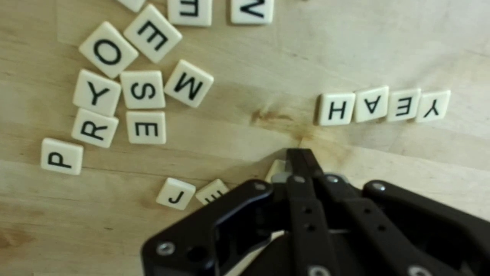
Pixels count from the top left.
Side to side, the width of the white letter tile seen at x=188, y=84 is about 1.9 centimetres.
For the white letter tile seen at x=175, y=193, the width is 1.9 centimetres.
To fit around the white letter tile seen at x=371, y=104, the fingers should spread 1.9 centimetres.
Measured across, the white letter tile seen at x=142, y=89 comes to 1.9 centimetres.
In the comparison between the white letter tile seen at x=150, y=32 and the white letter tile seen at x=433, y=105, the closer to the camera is the white letter tile seen at x=150, y=32.
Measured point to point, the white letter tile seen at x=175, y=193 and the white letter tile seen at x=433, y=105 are 16.1 centimetres apart.
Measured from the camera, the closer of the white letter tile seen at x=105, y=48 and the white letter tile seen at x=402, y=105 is the white letter tile seen at x=105, y=48.
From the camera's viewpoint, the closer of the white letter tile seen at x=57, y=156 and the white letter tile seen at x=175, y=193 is the white letter tile seen at x=57, y=156.
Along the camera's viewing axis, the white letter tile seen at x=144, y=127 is 14.6 centimetres out.
